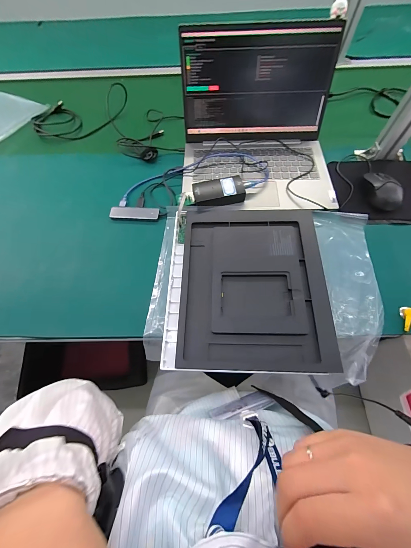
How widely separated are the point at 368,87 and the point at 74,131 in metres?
0.878

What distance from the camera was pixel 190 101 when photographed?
55.1 cm

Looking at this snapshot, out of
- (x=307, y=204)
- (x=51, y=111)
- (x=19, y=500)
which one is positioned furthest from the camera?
(x=51, y=111)

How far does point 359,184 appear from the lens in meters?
0.537

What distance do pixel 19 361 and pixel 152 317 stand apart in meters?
0.878

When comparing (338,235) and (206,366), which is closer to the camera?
(206,366)

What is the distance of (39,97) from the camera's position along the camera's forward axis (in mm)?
744

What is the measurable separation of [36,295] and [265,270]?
44.7 centimetres

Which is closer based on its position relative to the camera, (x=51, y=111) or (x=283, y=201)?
(x=283, y=201)

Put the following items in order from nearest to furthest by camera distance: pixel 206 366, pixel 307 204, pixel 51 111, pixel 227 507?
1. pixel 227 507
2. pixel 206 366
3. pixel 307 204
4. pixel 51 111

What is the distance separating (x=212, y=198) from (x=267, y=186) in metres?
0.137

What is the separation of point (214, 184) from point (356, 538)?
496 mm

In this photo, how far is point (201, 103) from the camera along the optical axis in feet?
1.826

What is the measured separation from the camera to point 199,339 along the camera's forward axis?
15.28 inches

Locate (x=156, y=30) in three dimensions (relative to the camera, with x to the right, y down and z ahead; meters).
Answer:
(-0.274, -1.359, 1.353)

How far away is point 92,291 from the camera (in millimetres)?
528

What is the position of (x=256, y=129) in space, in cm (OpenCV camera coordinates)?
(12.3, -35.1, 59.0)

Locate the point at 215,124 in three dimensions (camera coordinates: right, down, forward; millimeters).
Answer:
(25, -360, 584)

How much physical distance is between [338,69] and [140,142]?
68.0cm

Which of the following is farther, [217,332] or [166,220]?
[166,220]

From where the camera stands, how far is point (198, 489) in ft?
0.579

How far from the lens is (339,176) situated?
547mm

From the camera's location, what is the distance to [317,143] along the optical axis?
0.592 metres
